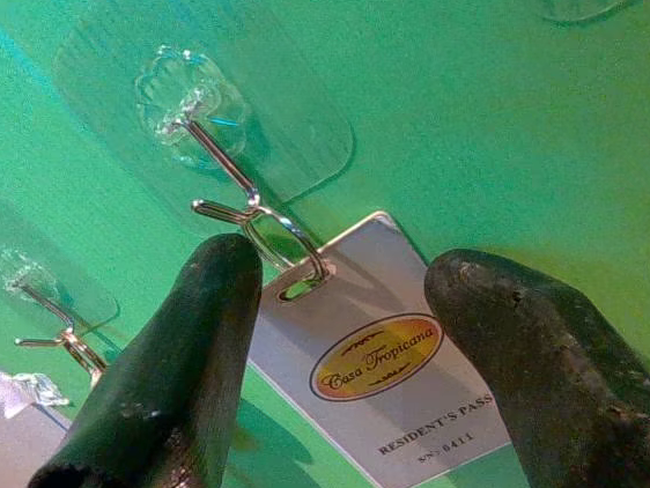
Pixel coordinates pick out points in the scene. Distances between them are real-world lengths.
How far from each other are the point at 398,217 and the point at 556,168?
3.5 centimetres

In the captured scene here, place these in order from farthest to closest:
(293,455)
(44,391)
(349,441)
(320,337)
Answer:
(44,391)
(293,455)
(349,441)
(320,337)

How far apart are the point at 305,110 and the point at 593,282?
7.6cm

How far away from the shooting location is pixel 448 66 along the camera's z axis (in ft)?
0.29

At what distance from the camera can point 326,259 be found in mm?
118

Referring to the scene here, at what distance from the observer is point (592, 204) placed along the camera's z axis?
97 mm

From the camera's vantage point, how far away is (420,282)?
0.12 m

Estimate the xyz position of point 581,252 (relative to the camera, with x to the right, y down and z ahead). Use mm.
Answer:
(57, 2, 103)

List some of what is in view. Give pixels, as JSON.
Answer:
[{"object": "clear adhesive hook", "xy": [196, 120]}]

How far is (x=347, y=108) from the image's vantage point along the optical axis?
0.10m

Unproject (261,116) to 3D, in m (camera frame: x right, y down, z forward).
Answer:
(-0.014, -0.028, 0.102)

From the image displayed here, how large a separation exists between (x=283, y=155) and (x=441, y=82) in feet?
0.12

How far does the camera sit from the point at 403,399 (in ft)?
0.45

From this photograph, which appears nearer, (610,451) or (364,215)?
(610,451)

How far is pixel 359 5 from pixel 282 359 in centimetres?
9.6

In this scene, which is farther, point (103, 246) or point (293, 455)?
point (293, 455)

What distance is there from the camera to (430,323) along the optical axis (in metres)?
0.12

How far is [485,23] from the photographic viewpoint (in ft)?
0.27
